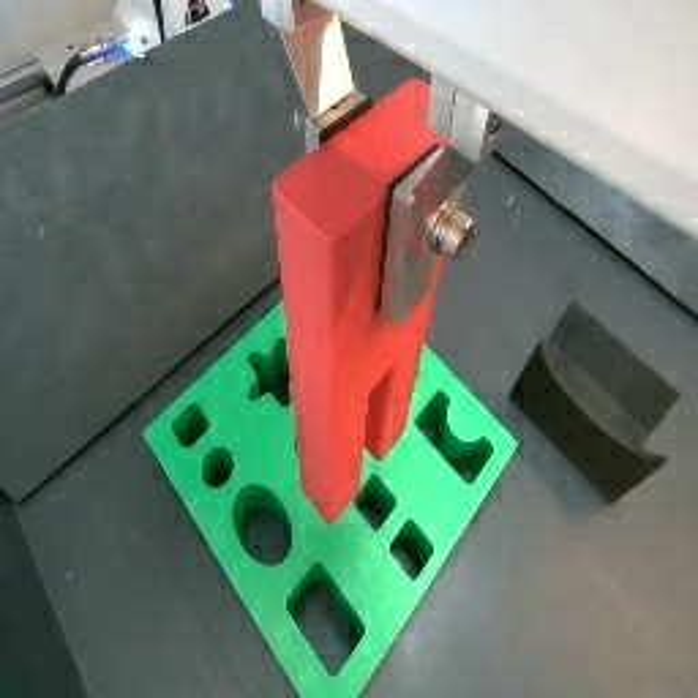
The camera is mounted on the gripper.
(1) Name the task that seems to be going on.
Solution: Inserting shaped blocks into matching holes.
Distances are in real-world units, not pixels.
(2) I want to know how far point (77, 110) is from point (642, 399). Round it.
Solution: roughly 63 centimeters
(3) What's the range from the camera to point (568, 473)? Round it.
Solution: roughly 41 centimeters
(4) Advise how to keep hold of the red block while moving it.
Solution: Grip its opposite sides firmly.
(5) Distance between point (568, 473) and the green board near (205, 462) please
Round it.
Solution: roughly 34 centimeters
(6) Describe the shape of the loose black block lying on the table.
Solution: It is a chunky block with a concave curved cutout along one side.
